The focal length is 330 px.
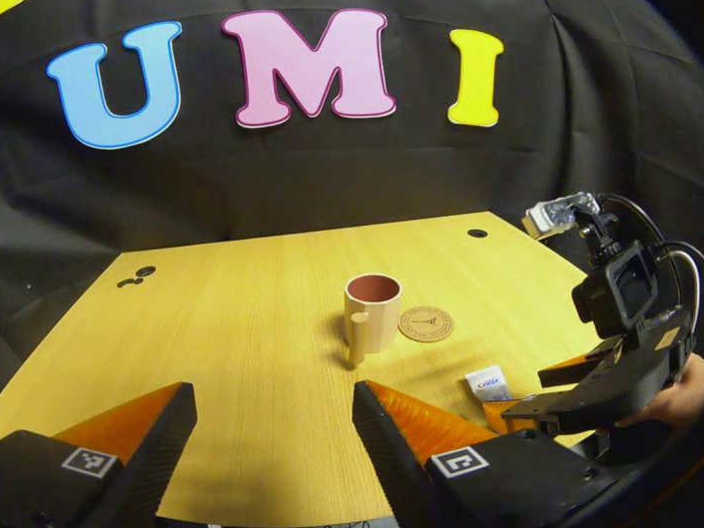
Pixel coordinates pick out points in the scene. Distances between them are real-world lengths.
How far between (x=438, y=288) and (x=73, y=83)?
2.982 ft

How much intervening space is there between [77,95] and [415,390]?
88.3cm

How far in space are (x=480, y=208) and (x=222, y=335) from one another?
761 mm

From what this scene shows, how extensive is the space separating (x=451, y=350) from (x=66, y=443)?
1.460ft

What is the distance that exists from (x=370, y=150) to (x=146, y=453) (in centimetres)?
73.3

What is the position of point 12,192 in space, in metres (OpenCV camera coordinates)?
(-0.808, -0.193, 0.421)

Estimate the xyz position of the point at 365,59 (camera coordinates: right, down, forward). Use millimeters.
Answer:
(61, -491, 558)

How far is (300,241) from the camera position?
76.7cm

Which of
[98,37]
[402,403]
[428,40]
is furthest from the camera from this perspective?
[428,40]

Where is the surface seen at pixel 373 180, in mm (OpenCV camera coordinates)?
(59, -224, 739)

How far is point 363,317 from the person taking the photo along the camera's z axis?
0.389m

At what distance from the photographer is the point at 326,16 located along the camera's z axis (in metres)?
0.480

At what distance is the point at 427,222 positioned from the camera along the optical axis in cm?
86.5

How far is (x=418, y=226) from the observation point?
83.9 cm

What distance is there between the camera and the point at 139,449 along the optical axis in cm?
7.2

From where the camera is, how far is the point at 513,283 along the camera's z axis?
57.9cm

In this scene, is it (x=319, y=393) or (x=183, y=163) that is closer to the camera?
(x=319, y=393)

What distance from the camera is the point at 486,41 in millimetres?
568

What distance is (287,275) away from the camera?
0.622 metres

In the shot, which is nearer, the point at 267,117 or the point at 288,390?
the point at 288,390

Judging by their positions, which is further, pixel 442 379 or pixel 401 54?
pixel 401 54

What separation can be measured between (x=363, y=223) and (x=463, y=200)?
0.292 m

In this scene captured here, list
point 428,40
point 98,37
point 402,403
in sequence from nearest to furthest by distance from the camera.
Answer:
point 402,403
point 98,37
point 428,40
